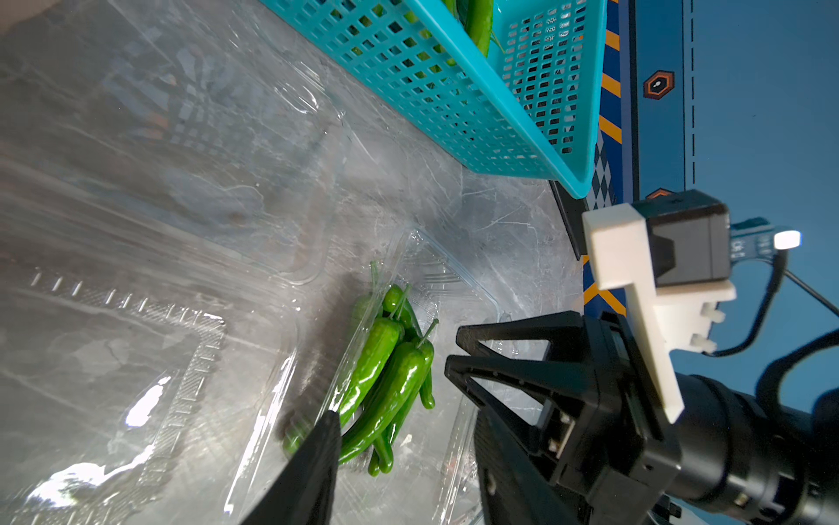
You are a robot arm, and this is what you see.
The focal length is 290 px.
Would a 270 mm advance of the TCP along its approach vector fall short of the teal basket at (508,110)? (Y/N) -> N
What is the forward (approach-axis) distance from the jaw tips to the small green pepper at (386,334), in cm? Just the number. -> 9.9
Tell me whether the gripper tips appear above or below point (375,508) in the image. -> above
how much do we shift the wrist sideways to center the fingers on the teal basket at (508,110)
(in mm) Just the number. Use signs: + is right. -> 55
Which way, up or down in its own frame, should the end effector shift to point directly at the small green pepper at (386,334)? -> down
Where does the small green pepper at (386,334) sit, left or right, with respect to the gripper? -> left
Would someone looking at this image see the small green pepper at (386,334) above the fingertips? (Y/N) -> Y
